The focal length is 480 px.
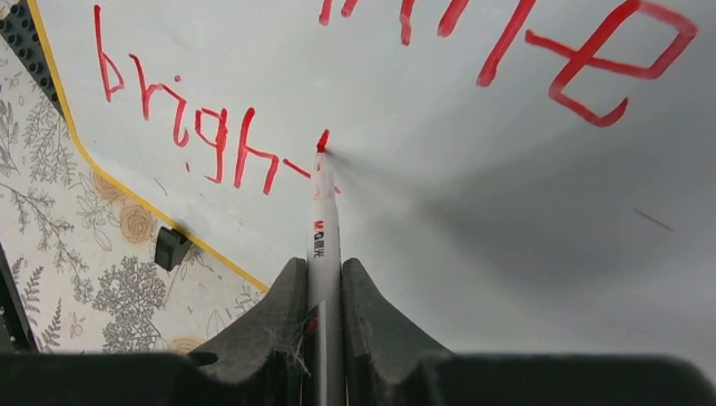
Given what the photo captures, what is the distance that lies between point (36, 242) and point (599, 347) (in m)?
0.37

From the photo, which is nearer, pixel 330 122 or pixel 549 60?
pixel 549 60

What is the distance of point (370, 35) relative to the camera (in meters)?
0.15

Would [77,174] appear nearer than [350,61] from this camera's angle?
No

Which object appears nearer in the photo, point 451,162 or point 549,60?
point 549,60

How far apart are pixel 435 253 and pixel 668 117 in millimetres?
91

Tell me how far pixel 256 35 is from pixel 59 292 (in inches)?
11.06

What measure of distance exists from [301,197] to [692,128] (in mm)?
141

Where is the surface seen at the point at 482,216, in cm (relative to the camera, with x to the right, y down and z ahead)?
(4.1, 0.5, 16.5)

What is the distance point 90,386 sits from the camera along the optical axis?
3.1 cm

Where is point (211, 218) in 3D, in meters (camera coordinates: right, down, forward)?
(-0.083, 0.008, 0.267)

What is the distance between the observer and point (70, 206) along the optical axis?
343 millimetres

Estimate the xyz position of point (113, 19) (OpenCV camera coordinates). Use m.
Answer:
(-0.109, -0.081, 0.207)

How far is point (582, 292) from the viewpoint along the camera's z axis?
0.16 metres

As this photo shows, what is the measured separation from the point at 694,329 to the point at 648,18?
9.5cm

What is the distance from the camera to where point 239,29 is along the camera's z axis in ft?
0.56

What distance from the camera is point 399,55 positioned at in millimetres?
145

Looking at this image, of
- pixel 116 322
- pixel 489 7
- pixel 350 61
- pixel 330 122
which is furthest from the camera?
pixel 116 322

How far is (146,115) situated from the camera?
0.786 ft

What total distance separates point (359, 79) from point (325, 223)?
0.05 m

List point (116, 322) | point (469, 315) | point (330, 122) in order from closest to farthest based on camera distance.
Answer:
point (330, 122) → point (469, 315) → point (116, 322)

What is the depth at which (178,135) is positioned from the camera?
234 millimetres

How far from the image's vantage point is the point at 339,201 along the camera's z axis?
20.0 cm
